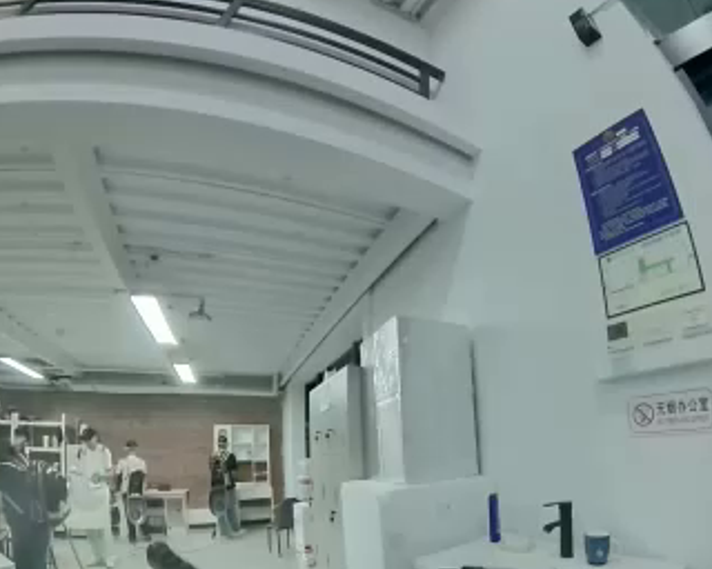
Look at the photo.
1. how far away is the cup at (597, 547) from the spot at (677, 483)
~0.29 meters
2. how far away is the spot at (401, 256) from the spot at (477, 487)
~1.67 meters
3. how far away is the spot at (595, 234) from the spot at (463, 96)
~1.53 meters
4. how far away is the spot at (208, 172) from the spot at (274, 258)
~1.00 meters
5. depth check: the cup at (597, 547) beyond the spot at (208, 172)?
no
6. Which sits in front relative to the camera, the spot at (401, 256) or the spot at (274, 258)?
the spot at (401, 256)
